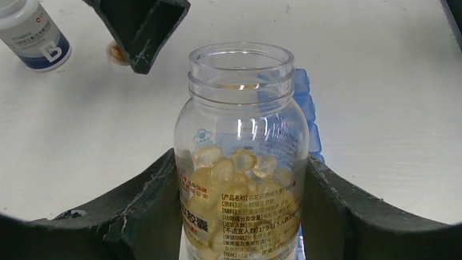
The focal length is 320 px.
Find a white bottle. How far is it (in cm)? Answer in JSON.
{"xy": [17, 18], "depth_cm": 29.1}
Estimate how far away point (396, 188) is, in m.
0.238
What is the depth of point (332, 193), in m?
0.091
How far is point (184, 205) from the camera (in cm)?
11.8
